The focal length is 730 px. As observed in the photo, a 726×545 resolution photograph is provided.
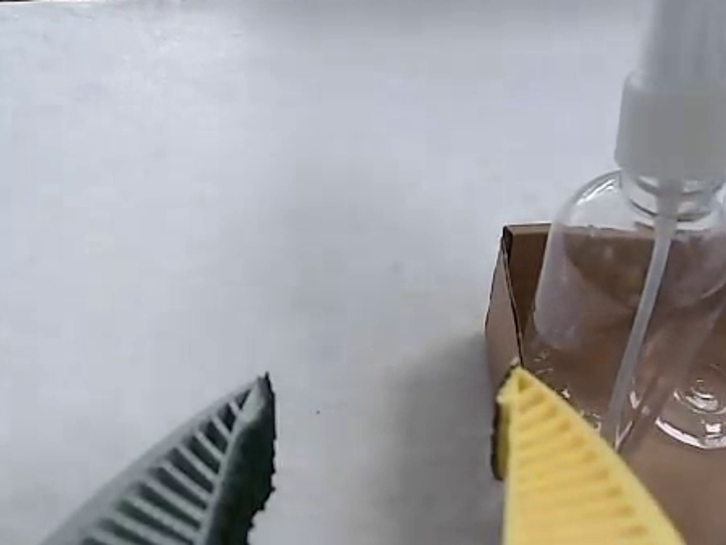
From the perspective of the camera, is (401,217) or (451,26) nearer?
(401,217)

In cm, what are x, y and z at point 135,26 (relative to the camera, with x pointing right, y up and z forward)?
(-12.7, 13.7, 40.1)

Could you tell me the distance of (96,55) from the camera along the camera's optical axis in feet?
1.256

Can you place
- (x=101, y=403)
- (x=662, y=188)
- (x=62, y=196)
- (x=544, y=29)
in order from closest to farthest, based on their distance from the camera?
(x=662, y=188) < (x=101, y=403) < (x=62, y=196) < (x=544, y=29)

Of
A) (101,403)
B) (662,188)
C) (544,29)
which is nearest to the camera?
(662,188)

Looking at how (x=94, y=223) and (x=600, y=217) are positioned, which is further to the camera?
(x=94, y=223)

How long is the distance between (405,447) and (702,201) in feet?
0.391

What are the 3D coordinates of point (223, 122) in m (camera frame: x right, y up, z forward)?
(-0.067, 0.072, 0.346)

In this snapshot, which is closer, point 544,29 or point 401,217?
point 401,217

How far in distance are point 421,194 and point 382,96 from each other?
7.2cm

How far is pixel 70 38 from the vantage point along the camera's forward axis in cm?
39.4

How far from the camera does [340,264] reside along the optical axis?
0.944ft

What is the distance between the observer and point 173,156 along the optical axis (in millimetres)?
330

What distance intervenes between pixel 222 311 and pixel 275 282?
2.4cm

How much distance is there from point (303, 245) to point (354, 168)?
5.2 cm

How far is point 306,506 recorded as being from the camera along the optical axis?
0.222 meters

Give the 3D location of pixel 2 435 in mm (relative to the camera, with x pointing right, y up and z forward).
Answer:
(-118, -54, 235)

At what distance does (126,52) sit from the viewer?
1.264ft

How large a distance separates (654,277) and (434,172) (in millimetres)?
165

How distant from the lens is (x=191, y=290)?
0.911ft

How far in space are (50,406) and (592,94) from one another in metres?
0.282

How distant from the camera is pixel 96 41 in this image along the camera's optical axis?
392 mm

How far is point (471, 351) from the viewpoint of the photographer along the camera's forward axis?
0.261 metres
